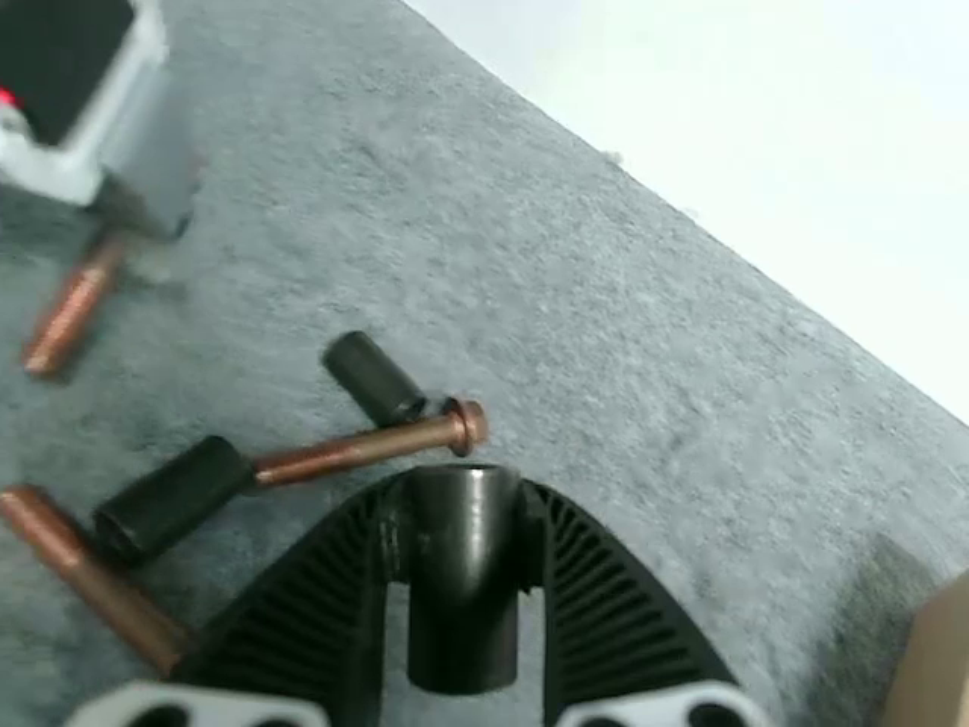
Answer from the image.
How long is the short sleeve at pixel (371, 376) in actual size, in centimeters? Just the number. 3.7
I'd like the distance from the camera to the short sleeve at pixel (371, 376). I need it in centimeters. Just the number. 22.0
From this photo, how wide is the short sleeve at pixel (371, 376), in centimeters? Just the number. 1.8
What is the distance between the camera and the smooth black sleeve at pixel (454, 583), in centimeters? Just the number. 11.4
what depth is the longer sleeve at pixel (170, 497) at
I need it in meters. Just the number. 0.167
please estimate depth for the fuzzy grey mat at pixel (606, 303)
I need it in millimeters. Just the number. 330
